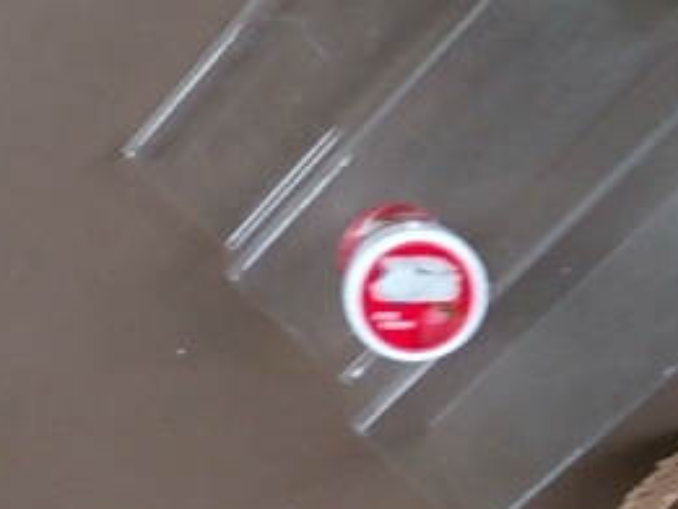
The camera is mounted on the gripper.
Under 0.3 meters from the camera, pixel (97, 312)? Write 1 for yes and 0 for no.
0
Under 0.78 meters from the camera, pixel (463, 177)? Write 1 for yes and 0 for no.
1
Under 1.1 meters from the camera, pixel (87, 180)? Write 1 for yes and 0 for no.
1
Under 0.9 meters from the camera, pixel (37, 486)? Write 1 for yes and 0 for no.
1
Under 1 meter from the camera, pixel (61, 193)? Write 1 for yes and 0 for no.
1
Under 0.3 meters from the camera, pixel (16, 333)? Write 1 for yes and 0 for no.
0
